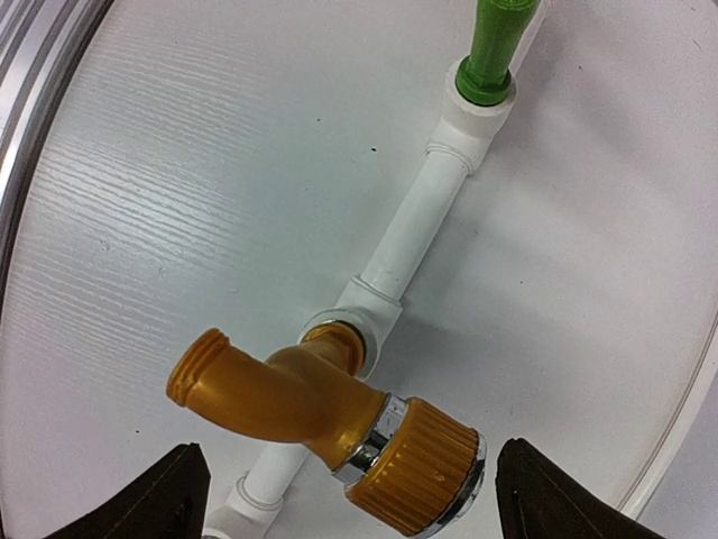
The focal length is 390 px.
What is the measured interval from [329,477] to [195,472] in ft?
0.60

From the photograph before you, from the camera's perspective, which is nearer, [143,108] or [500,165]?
[143,108]

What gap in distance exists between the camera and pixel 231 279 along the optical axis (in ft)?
0.71

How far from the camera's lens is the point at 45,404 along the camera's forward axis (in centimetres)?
19.8

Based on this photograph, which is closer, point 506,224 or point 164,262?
point 164,262

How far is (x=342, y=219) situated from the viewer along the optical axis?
0.22 m

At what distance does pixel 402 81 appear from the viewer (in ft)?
0.72

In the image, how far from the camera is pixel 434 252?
23.7 centimetres

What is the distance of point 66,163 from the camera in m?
0.19

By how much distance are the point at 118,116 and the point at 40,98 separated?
0.06 m

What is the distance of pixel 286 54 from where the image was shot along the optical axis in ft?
0.67

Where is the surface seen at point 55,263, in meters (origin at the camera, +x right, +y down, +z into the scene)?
(-0.184, -0.004, 0.192)

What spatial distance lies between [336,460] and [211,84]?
0.678 feet

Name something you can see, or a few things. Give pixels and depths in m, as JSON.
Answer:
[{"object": "seated brass faucet", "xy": [297, 399], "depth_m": 0.090}]

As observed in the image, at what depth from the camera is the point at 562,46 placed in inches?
9.46

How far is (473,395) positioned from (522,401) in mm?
46

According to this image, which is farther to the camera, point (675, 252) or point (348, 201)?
point (675, 252)

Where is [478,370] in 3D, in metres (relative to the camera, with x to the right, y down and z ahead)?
(0.089, 0.069, 0.254)
